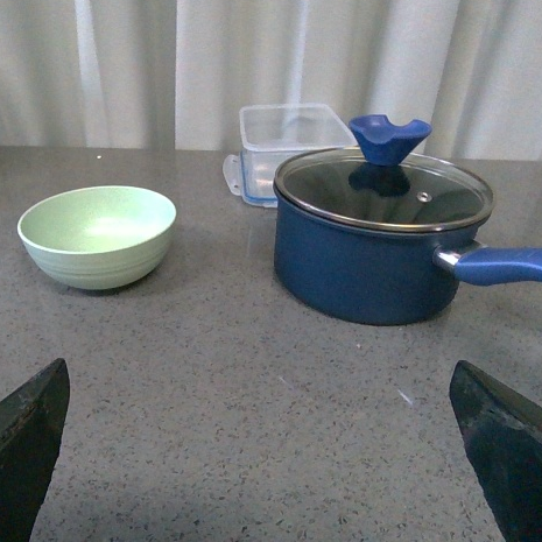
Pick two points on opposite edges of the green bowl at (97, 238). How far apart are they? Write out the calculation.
Physical size: about 12.3 cm
Opposite edges: (21, 238), (170, 238)
Size in pixels = 170 - 21 = 149 px
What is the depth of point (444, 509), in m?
0.232
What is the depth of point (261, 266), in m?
0.436
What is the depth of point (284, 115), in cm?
71.6
